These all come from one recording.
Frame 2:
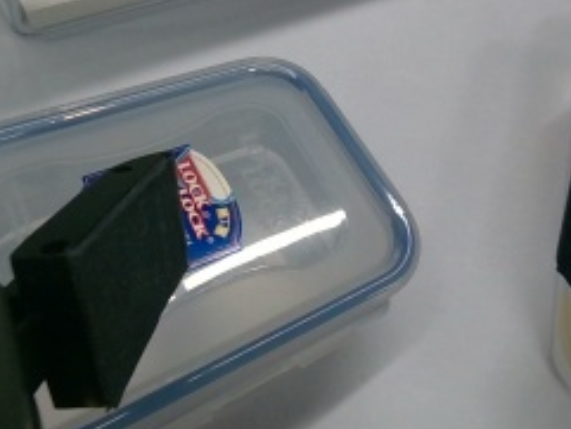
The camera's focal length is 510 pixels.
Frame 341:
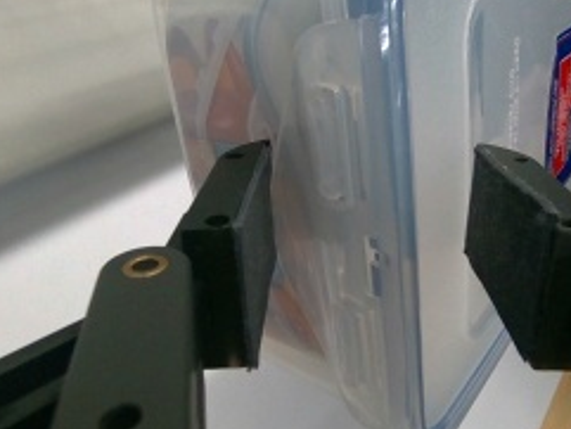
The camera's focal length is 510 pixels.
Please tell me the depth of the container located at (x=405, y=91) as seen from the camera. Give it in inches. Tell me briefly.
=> Approximately 3.8 inches.
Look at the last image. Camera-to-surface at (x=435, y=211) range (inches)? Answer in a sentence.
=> It's about 4.8 inches away.
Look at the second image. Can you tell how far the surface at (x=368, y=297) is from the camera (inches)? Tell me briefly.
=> 4.8 inches from the camera.
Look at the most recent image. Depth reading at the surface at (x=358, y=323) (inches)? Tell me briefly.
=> About 5.0 inches from the camera.
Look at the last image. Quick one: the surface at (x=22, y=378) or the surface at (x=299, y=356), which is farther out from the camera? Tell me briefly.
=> the surface at (x=299, y=356)
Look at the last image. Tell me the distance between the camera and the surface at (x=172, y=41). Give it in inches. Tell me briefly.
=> 5.9 inches from the camera.
